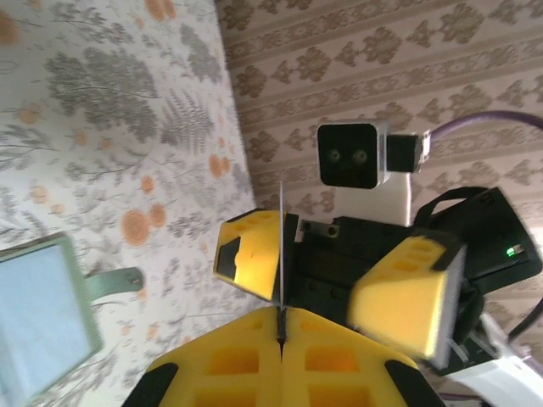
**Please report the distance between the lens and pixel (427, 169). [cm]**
Somewhere near 61.1cm.

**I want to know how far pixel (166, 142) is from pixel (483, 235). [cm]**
It comes to 36.1cm.

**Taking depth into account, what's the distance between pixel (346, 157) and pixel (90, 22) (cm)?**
~30.5cm

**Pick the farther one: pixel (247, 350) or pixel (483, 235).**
Probably pixel (483, 235).

